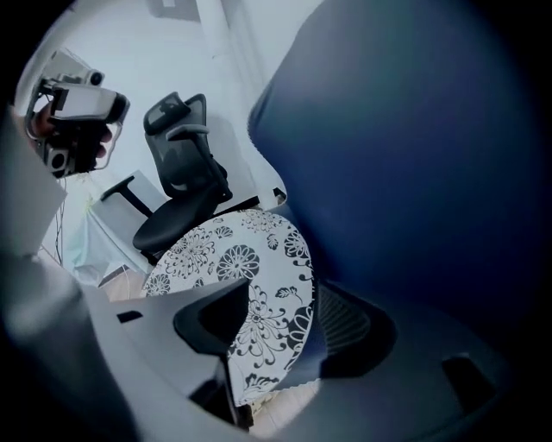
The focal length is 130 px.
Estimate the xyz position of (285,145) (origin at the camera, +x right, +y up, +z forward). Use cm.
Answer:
(1.4, 13.6, 22.5)

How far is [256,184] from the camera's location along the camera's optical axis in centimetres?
72.3

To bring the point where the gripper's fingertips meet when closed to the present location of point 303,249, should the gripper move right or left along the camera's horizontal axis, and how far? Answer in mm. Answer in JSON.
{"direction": "right", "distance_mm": 49}

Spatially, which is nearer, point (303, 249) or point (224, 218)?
point (303, 249)

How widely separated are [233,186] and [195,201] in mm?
654

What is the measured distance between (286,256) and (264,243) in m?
0.058

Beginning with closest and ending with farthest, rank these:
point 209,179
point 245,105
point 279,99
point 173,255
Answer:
point 279,99
point 173,255
point 245,105
point 209,179

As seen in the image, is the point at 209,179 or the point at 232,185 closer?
the point at 209,179

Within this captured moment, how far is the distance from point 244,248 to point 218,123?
1.067 meters

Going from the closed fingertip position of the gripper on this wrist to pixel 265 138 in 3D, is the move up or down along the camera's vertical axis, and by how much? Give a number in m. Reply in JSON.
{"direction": "up", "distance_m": 0.230}

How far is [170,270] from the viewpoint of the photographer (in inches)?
9.97

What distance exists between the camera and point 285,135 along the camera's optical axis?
0.701 feet

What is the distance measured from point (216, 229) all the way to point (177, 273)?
146 mm

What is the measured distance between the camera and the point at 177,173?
72.9 cm

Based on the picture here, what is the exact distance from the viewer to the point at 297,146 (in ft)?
0.668

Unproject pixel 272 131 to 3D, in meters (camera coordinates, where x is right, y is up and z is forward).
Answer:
(-0.013, 0.175, 0.236)

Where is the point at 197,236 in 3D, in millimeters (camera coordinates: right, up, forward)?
(-219, -52, 319)

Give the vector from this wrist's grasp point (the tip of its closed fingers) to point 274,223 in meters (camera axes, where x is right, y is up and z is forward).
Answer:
(-0.001, 0.041, 0.173)

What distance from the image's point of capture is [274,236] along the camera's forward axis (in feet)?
0.833

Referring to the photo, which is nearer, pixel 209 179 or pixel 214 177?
pixel 214 177

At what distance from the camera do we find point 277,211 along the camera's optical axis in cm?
38.9

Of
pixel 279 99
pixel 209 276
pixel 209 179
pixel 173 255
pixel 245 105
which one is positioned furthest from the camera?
pixel 209 179

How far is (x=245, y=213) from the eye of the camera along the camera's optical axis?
13.26 inches

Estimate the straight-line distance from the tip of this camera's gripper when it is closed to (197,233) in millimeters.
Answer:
312

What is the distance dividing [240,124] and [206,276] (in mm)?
618

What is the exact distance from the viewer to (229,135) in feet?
3.031

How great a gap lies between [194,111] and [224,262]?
3.050 ft
